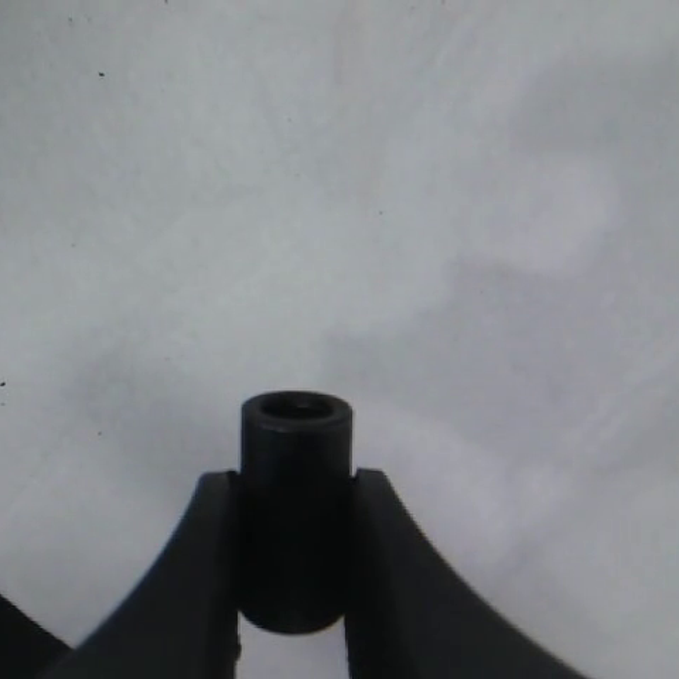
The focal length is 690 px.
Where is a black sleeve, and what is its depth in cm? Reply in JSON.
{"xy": [294, 543], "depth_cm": 10.6}
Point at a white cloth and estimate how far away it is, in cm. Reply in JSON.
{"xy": [41, 212], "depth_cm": 22.4}
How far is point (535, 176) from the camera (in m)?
0.23
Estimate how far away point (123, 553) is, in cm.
24.3
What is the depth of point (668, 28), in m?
0.22
